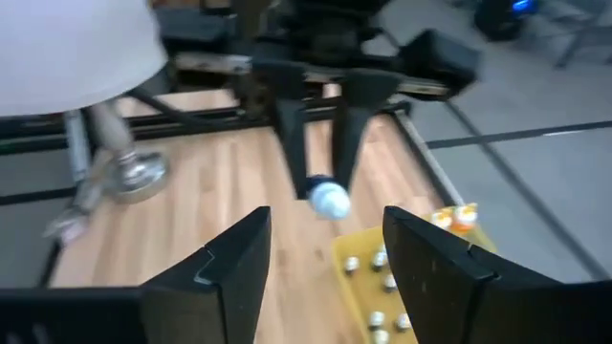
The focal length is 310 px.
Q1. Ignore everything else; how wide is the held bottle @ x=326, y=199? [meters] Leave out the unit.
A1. 0.02

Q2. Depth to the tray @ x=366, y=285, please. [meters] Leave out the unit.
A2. 0.52

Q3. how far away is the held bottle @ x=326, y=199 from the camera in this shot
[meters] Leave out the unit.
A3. 0.15

